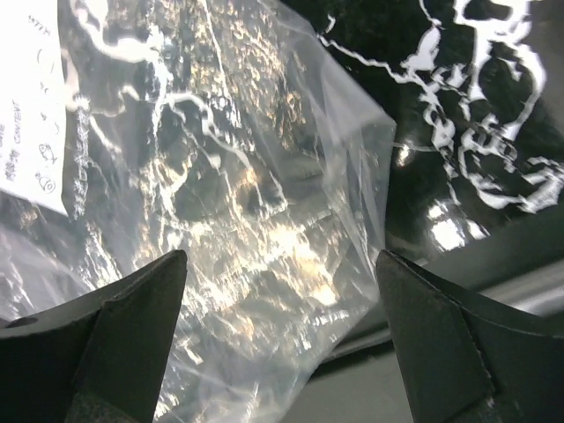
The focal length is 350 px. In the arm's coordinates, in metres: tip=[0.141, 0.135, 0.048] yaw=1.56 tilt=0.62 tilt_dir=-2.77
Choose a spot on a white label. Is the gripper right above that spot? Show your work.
White label: at (32, 81)
Spot straight below the gripper: (301, 229)
Error right in the picture: about -0.155 m
Error up in the picture: about 0.080 m
Picture right, in the arm's axes = (cos(yaw), sin(yaw)) = (cos(1.56), sin(1.56)) = (0.011, 1.000)
Picture up, in the arm's axes = (-sin(yaw), cos(yaw)) = (-1.000, 0.011)
Move = error right * picture right + error up * picture up = -0.155 * (0.011, 1.000) + 0.080 * (-1.000, 0.011) = (-0.082, -0.154) m
New position = tip + move = (0.141, 0.135) + (-0.082, -0.154) = (0.059, -0.019) m
Distance to move = sqrt((-0.082)^2 + (-0.154)^2) = 0.174 m
Lined up (within 0.02 m)? 0.174 >= 0.02, so no
